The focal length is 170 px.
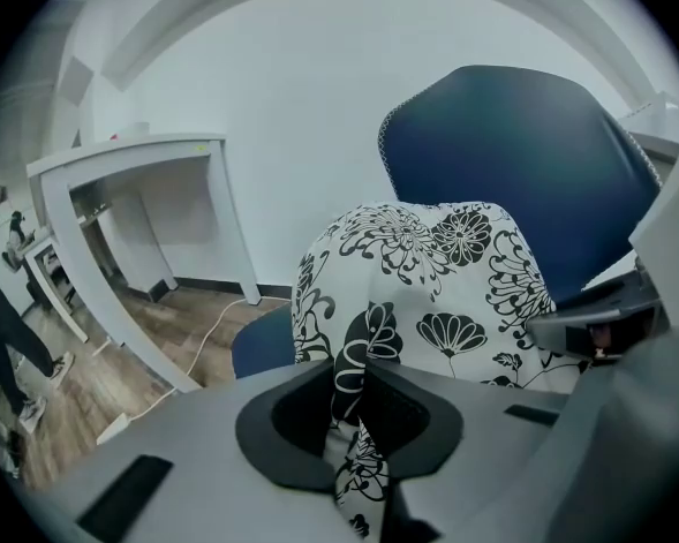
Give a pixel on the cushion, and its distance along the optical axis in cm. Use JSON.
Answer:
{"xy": [425, 280], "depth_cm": 13.6}

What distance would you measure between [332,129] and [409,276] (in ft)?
1.804

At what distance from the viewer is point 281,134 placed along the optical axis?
18.40 inches

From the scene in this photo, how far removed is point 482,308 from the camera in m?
0.138

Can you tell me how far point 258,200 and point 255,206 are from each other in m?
0.033

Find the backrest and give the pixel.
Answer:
(529, 153)

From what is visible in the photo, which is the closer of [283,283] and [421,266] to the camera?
[421,266]

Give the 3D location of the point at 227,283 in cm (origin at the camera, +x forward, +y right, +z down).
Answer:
(86.7, -61.4, 6.2)

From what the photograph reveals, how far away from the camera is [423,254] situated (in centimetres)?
14.7

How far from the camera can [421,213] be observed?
173mm

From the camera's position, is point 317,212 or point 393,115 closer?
point 393,115

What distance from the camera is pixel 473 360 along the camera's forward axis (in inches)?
4.73

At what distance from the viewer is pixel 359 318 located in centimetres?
9.7

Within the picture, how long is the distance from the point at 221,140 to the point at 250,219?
1.065 ft

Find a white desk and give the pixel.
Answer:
(127, 170)

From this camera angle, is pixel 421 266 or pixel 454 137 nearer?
pixel 421 266

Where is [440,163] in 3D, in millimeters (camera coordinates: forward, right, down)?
(247, 174, -190)

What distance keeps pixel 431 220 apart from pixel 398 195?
0.629ft

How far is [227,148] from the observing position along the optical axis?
1.623 ft

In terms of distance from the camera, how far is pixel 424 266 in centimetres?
14.1

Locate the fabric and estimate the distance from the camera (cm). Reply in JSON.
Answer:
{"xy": [362, 361], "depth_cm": 8.8}
